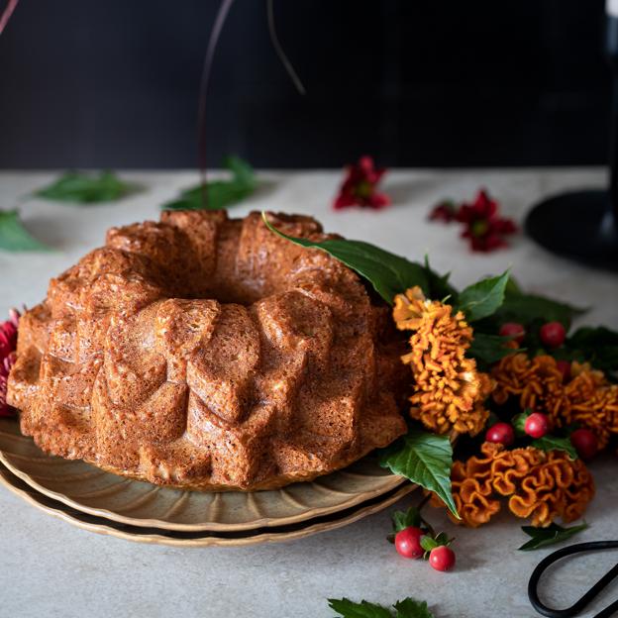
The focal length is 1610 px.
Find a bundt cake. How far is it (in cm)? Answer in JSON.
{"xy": [210, 357], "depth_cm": 90.9}
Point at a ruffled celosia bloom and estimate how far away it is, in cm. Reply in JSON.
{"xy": [521, 485], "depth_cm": 95.5}
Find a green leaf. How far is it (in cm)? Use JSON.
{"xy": [368, 263], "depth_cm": 97.9}
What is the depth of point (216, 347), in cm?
91.2
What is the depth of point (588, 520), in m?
0.972
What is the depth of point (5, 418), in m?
0.987
